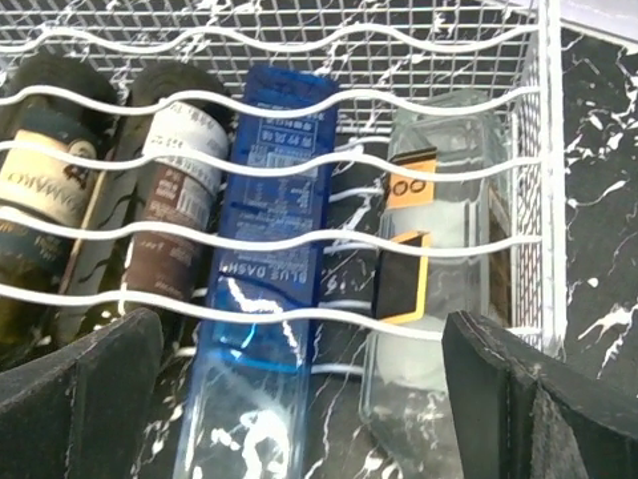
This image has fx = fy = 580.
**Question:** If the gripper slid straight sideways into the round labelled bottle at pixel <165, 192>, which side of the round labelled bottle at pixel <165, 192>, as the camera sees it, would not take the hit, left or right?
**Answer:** left

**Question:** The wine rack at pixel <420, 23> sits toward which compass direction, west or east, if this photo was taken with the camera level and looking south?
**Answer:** west

